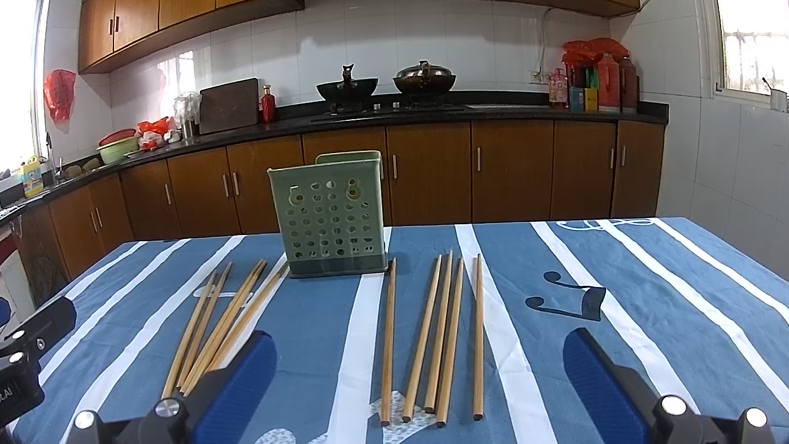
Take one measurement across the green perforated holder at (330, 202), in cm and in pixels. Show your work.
Real span ≈ 12.7 cm
Edge pixels: (277, 218), (382, 210)
Apparent span = √((382 − 277)² + (218 − 210)²) = 105 px
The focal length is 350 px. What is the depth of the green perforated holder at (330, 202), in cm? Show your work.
Distance = focal length × real span ÷ apparent span = 350 × 12.7 ÷ 105 = 42.3 cm
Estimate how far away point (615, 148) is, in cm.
157.1
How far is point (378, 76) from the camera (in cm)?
186.5
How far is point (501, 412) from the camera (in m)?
0.225
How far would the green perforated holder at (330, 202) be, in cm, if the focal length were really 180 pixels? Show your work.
Distance = focal length × real span ÷ apparent span = 180 × 12.7 ÷ 105 = 21.8 cm
